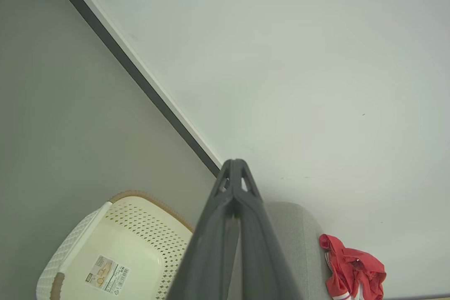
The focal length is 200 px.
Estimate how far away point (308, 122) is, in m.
0.651
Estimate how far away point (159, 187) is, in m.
0.630
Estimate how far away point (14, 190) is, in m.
0.345
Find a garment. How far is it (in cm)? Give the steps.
Position in the image: (354, 281)
Edges: (329, 267), (383, 267)
Size in the image = 383 - 329 = 54 px
Physical size ≈ 14.8 cm
Depth = focal length × physical size / size in the image = 200 × 14.8 / 54 = 54.8 cm
